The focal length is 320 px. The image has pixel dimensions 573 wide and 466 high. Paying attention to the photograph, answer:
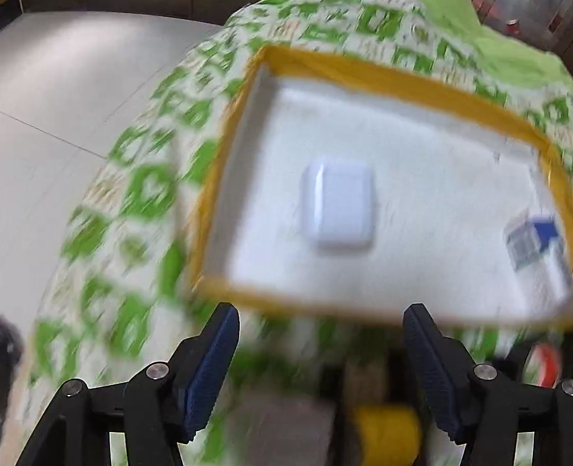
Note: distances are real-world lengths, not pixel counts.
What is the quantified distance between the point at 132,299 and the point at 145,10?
1.62 m

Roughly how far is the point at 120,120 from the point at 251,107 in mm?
833

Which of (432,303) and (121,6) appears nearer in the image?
(432,303)

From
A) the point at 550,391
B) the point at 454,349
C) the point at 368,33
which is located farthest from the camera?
the point at 368,33

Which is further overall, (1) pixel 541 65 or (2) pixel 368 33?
(1) pixel 541 65

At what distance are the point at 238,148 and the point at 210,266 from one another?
0.258ft

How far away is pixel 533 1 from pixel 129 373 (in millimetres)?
1280

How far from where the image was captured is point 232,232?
0.19 meters

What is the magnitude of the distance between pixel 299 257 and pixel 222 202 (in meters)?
0.06

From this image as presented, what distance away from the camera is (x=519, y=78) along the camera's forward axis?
32.5 cm

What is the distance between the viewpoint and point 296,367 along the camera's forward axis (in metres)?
0.16

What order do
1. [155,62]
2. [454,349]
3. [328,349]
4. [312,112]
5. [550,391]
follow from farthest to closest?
1. [155,62]
2. [312,112]
3. [328,349]
4. [454,349]
5. [550,391]

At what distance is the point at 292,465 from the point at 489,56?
20.28 inches

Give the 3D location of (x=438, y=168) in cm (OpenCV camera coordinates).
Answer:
(12.7, -5.4, 24.0)

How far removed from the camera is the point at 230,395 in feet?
0.47

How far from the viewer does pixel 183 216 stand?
17.9 cm

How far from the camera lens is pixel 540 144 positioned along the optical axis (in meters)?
0.23

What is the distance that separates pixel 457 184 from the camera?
23.6 cm

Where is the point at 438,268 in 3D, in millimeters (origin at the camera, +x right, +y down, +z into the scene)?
(105, 25, 200)

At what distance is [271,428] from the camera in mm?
111

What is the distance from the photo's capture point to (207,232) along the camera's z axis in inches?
6.26

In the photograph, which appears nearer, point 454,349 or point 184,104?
point 454,349

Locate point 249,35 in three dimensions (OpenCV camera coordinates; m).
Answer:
(-0.042, -0.197, 0.273)
